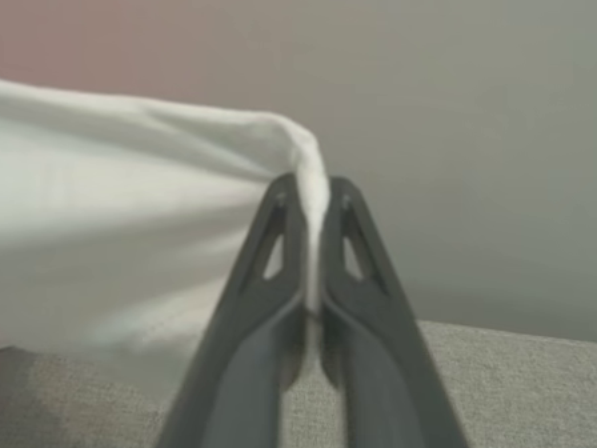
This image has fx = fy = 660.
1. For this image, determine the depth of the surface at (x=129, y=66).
Its depth is about 375 mm.
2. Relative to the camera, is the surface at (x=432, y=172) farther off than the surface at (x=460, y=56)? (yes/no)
Yes.
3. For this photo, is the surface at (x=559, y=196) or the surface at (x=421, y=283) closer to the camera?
Going with the surface at (x=559, y=196).
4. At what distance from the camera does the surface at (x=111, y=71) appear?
The depth is 379 mm.
